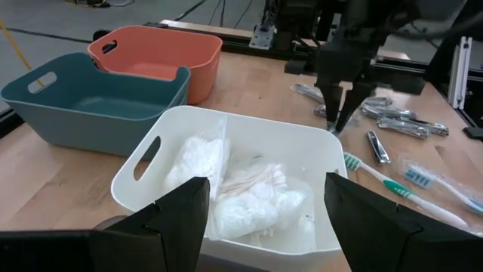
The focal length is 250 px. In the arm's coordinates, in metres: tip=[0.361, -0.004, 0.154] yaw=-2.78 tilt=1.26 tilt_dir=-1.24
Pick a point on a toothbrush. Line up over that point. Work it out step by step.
Toothbrush: pixel (355, 162)
Where the gripper would land: below the picture
Offset right in the picture ≈ 0.153 m
Offset up in the picture ≈ 0.166 m
Picture right, in the arm's axes = (cos(yaw), sin(yaw)) = (cos(-2.78), sin(-2.78)) = (-0.935, -0.354)
Picture up, in the arm's axes = (-sin(yaw), cos(yaw)) = (0.354, -0.935)
Move = offset right × picture right + offset up × picture up = 0.153 × (-0.935, -0.354) + 0.166 × (0.354, -0.935) = (-0.084, -0.209) m
Target = tip + move = (0.361, -0.004) + (-0.084, -0.209) = (0.277, -0.213) m
Length of the move = √((-0.084)² + (-0.209)²) = 0.225 m
Already lined up (within 0.02 m)? 0.225 ≥ 0.02, so no
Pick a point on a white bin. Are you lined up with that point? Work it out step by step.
White bin: pixel (303, 146)
Where the gripper would land: below the picture
Offset right in the picture ≈ 0.063 m
Offset up in the picture ≈ 0.132 m
Picture right, in the arm's axes = (cos(yaw), sin(yaw)) = (cos(-2.78), sin(-2.78)) = (-0.935, -0.354)
Picture up, in the arm's axes = (-sin(yaw), cos(yaw)) = (0.354, -0.935)
Move = offset right × picture right + offset up × picture up = 0.063 × (-0.935, -0.354) + 0.132 × (0.354, -0.935) = (-0.012, -0.146) m
Target = tip + move = (0.361, -0.004) + (-0.012, -0.146) = (0.349, -0.150) m
Length of the move = √((-0.012)² + (-0.146)²) = 0.146 m
Lined up (within 0.02 m)? 0.146 ≥ 0.02, so no
